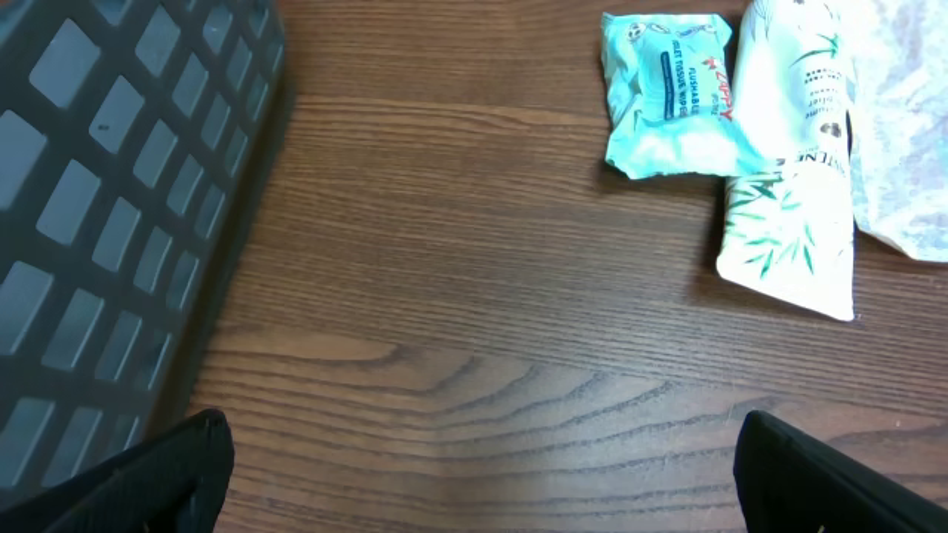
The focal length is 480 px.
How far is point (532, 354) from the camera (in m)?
0.24
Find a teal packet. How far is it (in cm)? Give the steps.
Pixel: (673, 138)
Edges: (607, 96), (728, 93)
Span in pixels = √((728 - 607)² + (96 - 93)²) = 121 px
True span ≈ 6.8 cm
Distance = focal length · true span / span in pixels = 480 · 6.8 / 121 = 27.0 cm
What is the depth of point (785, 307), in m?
0.24
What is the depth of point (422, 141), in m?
0.30
